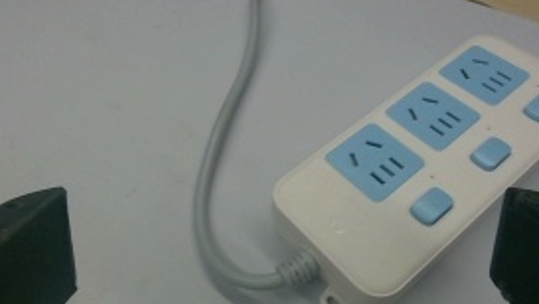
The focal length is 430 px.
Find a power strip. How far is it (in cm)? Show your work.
Location: (437, 170)
Edge pixels: (381, 103), (475, 220)
Size in the image = sqrt((475 - 381)^2 + (220 - 103)^2) = 150 px
Physical size ≈ 7.3 cm
Depth = focal length * physical size / size in the image = 430 * 7.3 / 150 = 20.9 cm
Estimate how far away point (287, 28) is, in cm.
30.6
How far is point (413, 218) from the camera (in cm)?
18.4
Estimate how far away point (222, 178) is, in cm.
23.9
